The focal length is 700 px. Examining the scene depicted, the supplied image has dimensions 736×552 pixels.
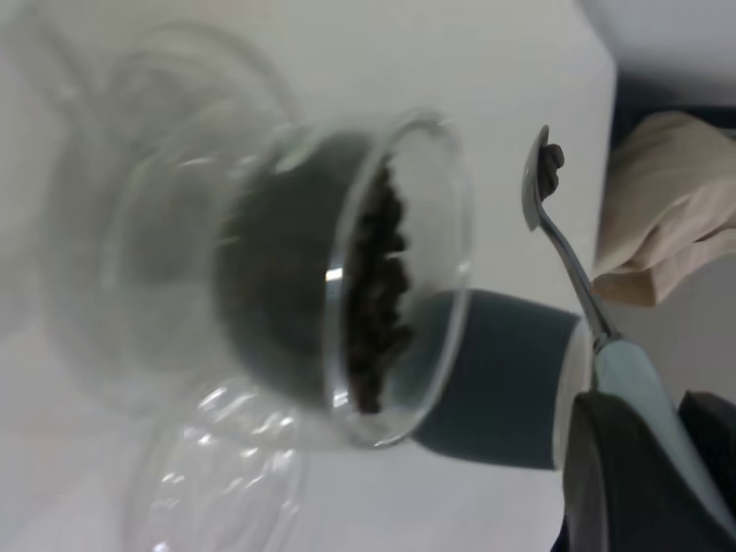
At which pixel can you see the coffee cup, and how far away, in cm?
[289, 277], 17.8 cm

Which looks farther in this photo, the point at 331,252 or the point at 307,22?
the point at 307,22

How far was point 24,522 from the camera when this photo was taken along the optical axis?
0.614 feet

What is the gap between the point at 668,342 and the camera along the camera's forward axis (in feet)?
3.931

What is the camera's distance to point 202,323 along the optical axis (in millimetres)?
238

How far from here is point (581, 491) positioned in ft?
0.387

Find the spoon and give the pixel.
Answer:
(564,242)

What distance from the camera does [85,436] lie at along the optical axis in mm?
202

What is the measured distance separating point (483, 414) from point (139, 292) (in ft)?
0.662

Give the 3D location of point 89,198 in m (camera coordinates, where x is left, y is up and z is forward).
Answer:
(0.077, 0.023, 0.191)

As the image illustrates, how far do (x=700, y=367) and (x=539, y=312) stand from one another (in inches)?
36.64

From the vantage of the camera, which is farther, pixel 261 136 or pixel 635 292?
pixel 635 292

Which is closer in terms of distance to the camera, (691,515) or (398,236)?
(691,515)

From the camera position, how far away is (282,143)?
0.266 m

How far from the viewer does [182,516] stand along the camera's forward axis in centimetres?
24.4

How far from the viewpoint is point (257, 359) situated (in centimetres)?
19.1

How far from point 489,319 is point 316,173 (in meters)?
0.208

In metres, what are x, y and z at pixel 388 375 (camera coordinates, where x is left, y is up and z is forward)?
(-0.004, -0.027, 0.206)

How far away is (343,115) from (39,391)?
0.171 metres
